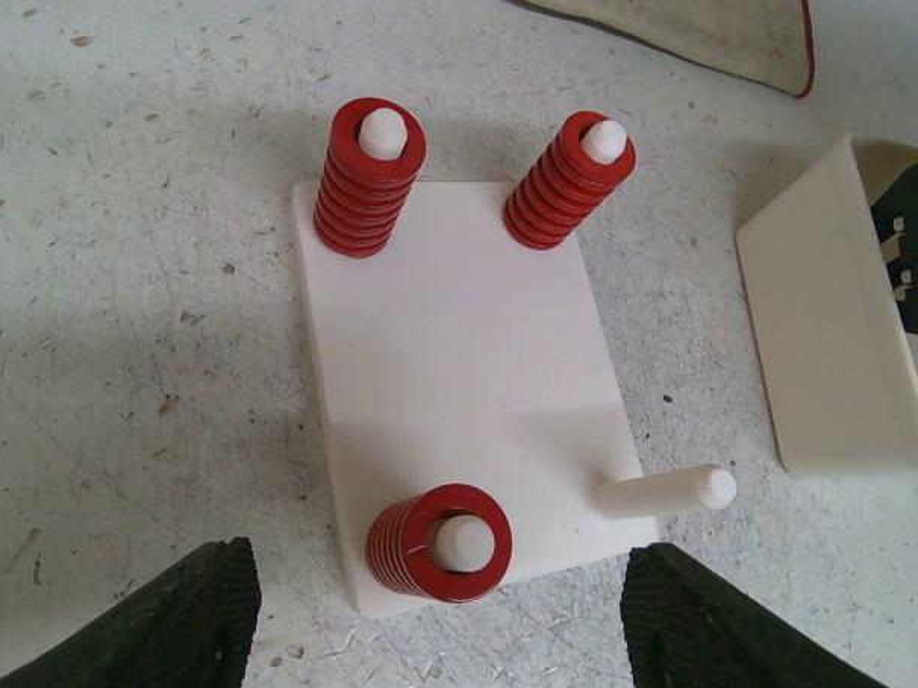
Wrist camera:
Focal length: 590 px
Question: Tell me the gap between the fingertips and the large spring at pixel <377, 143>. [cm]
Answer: 13.0

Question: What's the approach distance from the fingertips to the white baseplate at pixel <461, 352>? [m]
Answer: 0.136

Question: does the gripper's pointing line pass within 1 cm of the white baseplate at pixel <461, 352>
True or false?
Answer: false

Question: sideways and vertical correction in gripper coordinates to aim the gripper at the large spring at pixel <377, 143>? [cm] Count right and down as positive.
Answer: -2.1, -5.7

